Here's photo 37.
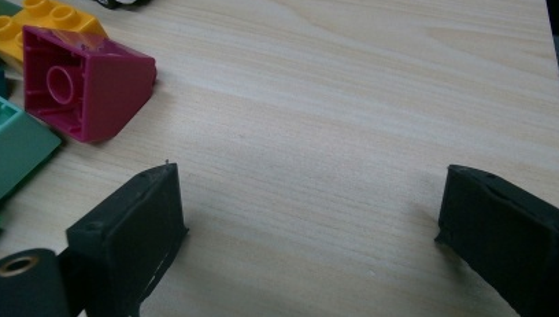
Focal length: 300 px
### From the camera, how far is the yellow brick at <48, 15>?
124mm

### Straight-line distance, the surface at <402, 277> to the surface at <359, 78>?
81mm

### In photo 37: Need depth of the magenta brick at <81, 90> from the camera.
106mm

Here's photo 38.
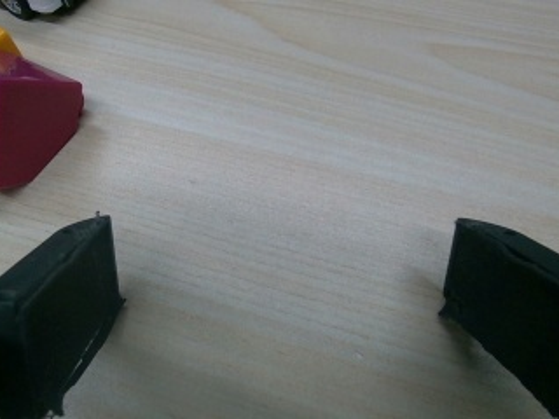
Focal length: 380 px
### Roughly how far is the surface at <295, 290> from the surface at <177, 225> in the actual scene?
38mm

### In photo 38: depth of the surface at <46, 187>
110mm

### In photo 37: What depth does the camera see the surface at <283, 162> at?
111mm

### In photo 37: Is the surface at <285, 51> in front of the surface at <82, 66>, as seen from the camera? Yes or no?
No

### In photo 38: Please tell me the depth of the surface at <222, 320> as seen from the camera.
96mm

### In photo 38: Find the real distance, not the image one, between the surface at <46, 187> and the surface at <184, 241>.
48mm

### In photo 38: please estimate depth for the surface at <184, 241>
105mm

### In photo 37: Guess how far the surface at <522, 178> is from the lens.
106mm

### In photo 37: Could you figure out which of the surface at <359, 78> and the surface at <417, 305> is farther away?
The surface at <359, 78>

